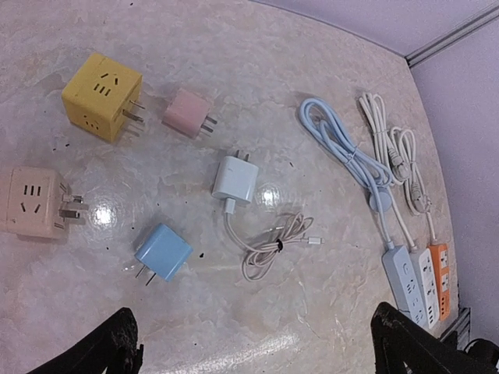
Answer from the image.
In the pointing direction, the distance still to close between the jaws and the yellow cube adapter near x=101, y=93 is 7 inches.
The axial distance from the jaws to the beige cube adapter near x=35, y=198 is 4 inches.
The pink adapter near x=185, y=114 has a depth from the camera of 11 inches.
To line up on the yellow cube adapter near x=101, y=93, the camera view shows the gripper should go up.
The left/right displacement of the beige cube adapter near x=35, y=198 relative to the tool tip is 7 inches to the left.
